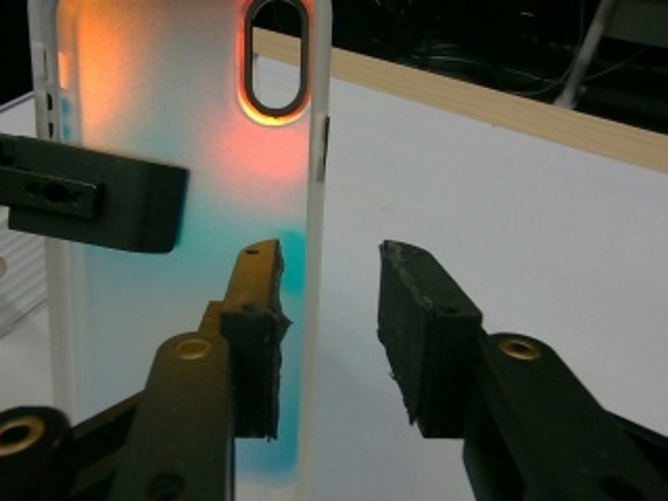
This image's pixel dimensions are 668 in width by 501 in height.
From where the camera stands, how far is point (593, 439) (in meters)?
0.054

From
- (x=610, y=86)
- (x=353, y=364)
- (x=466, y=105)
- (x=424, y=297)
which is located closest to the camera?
(x=424, y=297)

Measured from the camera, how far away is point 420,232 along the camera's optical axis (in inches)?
11.96

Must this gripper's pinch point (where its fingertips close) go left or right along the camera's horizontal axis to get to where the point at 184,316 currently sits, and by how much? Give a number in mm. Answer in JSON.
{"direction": "left", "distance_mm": 43}

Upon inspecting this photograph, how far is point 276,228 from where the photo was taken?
0.409 feet

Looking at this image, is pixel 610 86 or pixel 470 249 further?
pixel 610 86

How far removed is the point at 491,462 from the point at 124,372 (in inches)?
4.18

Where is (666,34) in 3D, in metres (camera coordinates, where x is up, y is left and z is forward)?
(0.601, -0.920, 1.342)

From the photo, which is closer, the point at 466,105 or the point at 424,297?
the point at 424,297

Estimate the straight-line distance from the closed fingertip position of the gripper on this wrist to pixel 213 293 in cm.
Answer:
3.8

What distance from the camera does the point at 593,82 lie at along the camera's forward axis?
1606 mm

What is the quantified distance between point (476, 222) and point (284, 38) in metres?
0.380

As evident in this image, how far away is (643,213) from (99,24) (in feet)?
1.104

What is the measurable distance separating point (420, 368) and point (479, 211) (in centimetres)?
26.0

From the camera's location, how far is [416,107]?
410 millimetres

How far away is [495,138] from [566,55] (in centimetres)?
164.3

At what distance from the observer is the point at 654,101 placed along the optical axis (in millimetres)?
1618

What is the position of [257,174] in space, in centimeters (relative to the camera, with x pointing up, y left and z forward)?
(2.0, 2.1, 12.0)

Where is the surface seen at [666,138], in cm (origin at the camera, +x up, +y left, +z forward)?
(9.5, -28.2, 41.1)

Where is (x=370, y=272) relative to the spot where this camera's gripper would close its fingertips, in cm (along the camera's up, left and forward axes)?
(-0.7, -2.3, 16.7)

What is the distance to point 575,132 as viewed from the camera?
41.4cm

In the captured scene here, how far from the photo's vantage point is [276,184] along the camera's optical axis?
12.1cm

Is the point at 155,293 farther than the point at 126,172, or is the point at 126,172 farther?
the point at 155,293

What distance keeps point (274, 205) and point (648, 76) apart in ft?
6.780

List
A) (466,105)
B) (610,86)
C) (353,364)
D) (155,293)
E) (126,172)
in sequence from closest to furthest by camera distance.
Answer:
(126,172)
(155,293)
(353,364)
(466,105)
(610,86)

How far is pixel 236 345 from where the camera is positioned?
0.234ft

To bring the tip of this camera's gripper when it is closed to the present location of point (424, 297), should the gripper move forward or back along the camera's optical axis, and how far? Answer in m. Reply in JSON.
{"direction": "back", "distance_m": 0.036}
